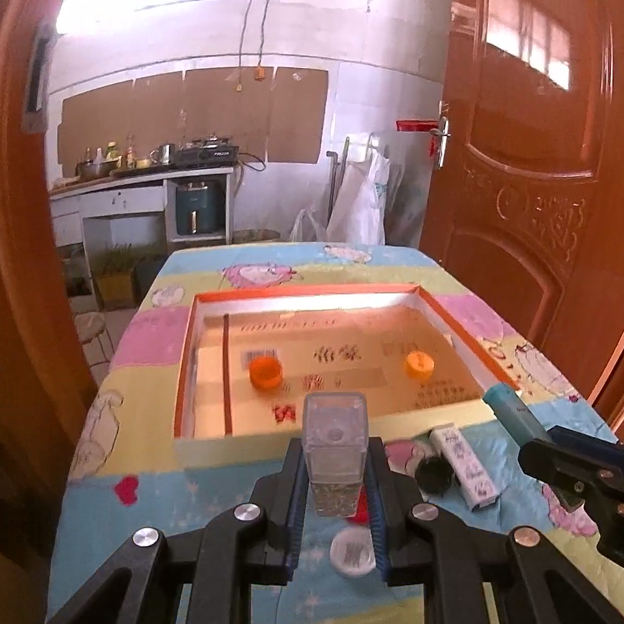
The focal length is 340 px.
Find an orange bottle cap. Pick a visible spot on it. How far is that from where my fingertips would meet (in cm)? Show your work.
Where the fingertips would meet: at (336, 448), depth: about 13.1 cm
Orange bottle cap: at (266, 372), depth: about 29.2 cm
Ahead = object depth - fingertip depth = 29.2 - 13.1 = 16.1 cm
Right of the fingertips: about -6.3 cm
Down from the fingertips: about -2.5 cm
Distance = sqrt(ahead^2 + right^2 + down^2) = sqrt(16.1^2 + (-6.3)^2 + (-2.5)^2) = 17.5 cm
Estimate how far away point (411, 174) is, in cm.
151.6
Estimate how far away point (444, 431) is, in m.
0.26
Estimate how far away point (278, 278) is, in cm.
50.6
